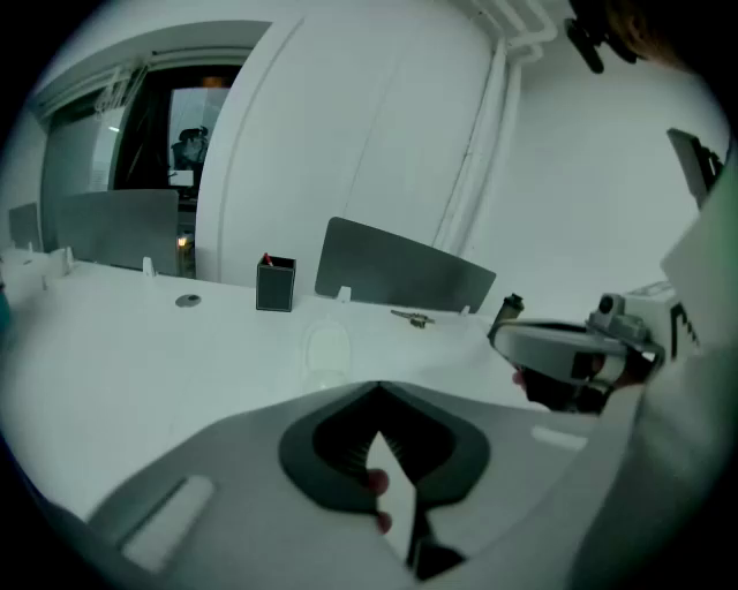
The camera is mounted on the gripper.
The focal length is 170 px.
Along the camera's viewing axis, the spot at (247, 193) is 46.6cm out.
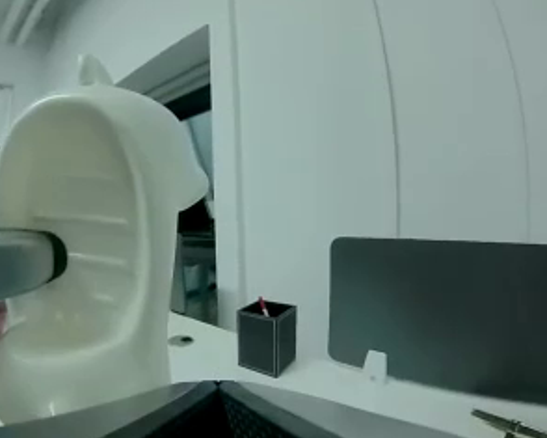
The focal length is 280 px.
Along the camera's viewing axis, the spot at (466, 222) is 57.3cm out.
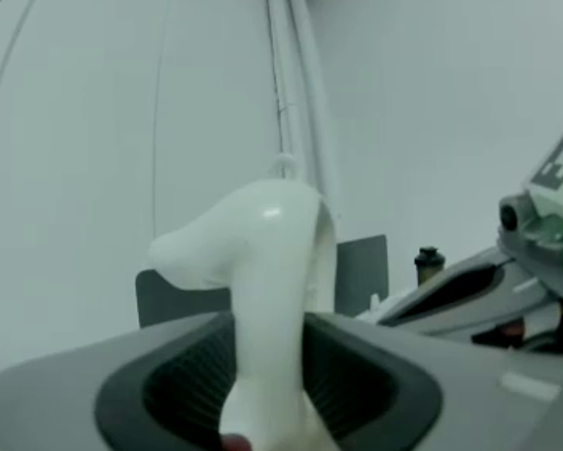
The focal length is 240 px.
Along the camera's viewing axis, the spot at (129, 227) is 53.6cm out.
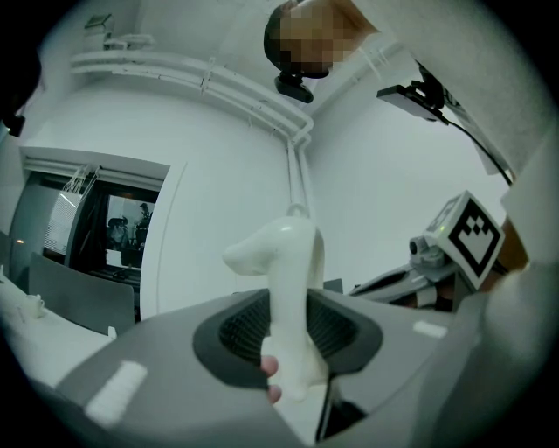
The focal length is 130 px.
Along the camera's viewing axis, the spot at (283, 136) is 140.8cm out.
